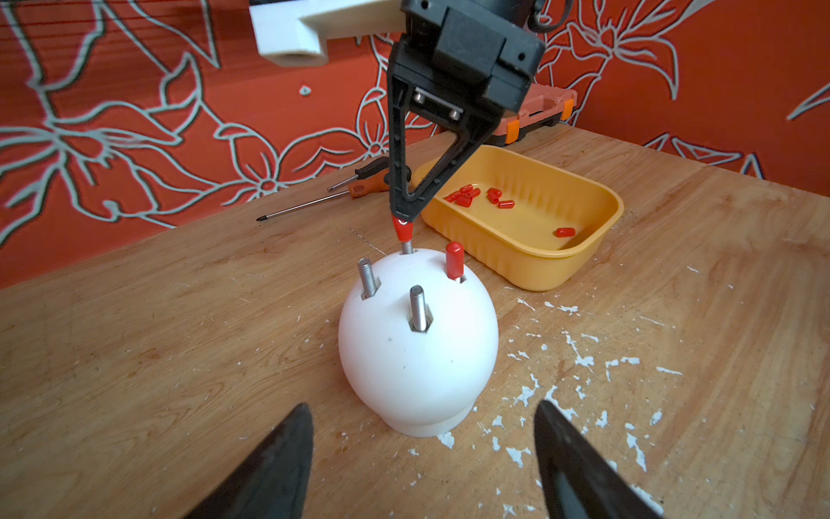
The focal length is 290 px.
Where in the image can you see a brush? no brush in view
Locate a red sleeve and estimate the distance from the camera (cm). <454, 261>, 19.0 centimeters
Find a white dome. Give the pixel, then the depth in cm. <417, 342>, 17.3 centimeters
